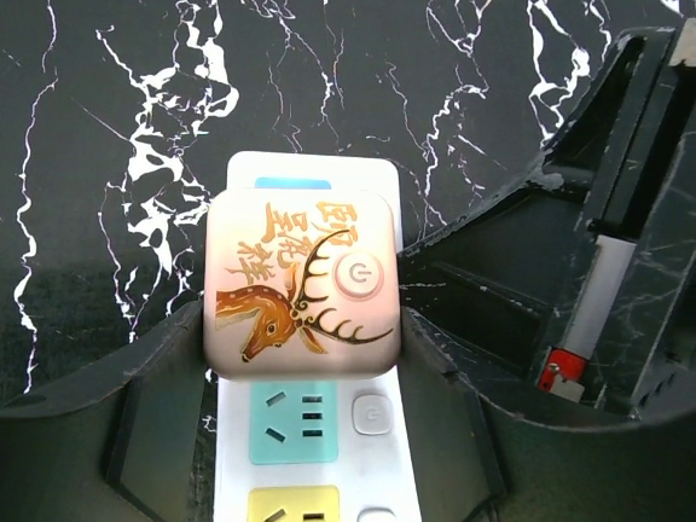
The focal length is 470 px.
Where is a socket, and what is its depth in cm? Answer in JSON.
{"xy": [294, 421], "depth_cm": 18.2}
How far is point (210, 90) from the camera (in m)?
0.258
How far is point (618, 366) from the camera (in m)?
0.103
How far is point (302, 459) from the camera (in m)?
0.180
